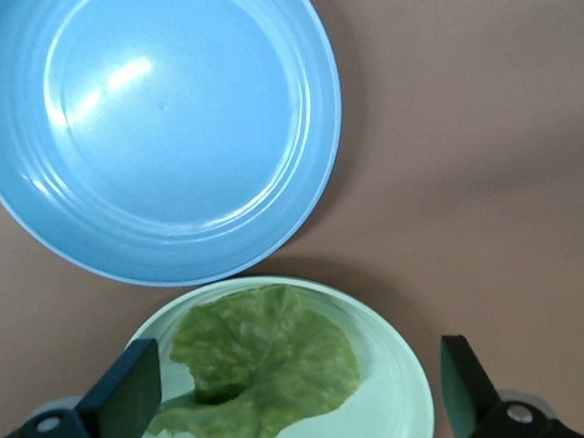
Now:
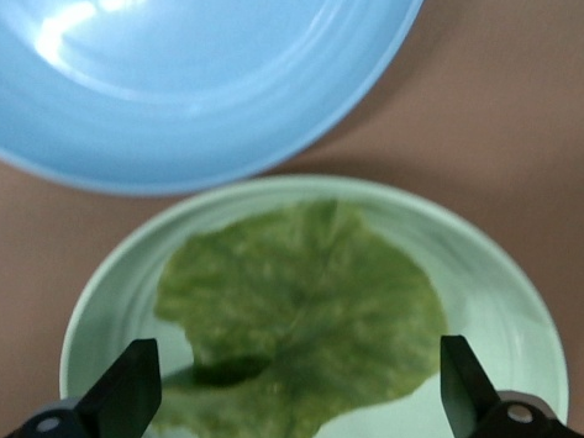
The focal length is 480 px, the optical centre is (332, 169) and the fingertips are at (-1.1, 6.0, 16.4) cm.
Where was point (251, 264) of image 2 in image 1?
[232, 324]
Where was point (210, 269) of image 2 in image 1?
[206, 327]
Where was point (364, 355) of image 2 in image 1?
[307, 382]
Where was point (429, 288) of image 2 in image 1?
[345, 339]
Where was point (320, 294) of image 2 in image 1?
[277, 343]
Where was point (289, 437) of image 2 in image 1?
[258, 437]
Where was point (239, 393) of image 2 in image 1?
[224, 408]
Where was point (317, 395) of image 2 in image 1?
[277, 409]
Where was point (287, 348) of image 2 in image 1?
[256, 378]
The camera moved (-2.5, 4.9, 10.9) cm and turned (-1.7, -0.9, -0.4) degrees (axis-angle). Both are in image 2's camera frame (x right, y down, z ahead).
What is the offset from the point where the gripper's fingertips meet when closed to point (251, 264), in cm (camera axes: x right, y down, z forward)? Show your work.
Match in image 1: (232, 324)
Lens distortion: small
Corrected for the turn = (232, 324) rotated by (1.7, 0.9, 0.4) degrees = (240, 307)
Shift in y = 307 - 264 = 43 px
Pixels from centre = 307 - 169 = 138 px
Depth = (focal length * move down - pixels from centre * move ahead) / shift = (480 * 4.9 - 138 * 10.9) / 43 = (2352 - 1504.2) / 43 = 847.8 / 43 = 19.7 cm
Right of the camera = (x - centre x) * depth / focal length = (251 - 332) * 19.7 / 480 = -3.3 cm
Down from the camera = (y - centre y) * depth / focal length = (264 - 169) * 19.7 / 480 = 3.9 cm
Offset = (right, down, depth) - fingertips = (-3.3, 3.9, 19.7) - (-1.1, 6.0, 16.4) = (-2.2, -2.1, 3.3) cm
Is that point where the fingertips would close? no
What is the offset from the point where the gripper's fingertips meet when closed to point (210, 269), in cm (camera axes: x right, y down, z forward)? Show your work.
Match in image 1: (206, 327)
Lens distortion: small
Corrected for the turn = (206, 327) rotated by (1.7, 0.9, 0.4) degrees = (214, 310)
Shift in y = 310 - 269 = 41 px
Pixels from centre = 310 - 169 = 141 px
Depth = (focal length * move down - pixels from centre * move ahead) / shift = (480 * 4.9 - 141 * 10.9) / 41 = (2352 - 1536.9) / 41 = 815.1 / 41 = 19.9 cm
Right of the camera = (x - centre x) * depth / focal length = (210 - 332) * 19.9 / 480 = -5.1 cm
Down from the camera = (y - centre y) * depth / focal length = (269 - 169) * 19.9 / 480 = 4.1 cm
Offset = (right, down, depth) - fingertips = (-5.1, 4.1, 19.9) - (-1.1, 6.0, 16.4) = (-4.0, -1.9, 3.5) cm
Is that point where the fingertips would close? no
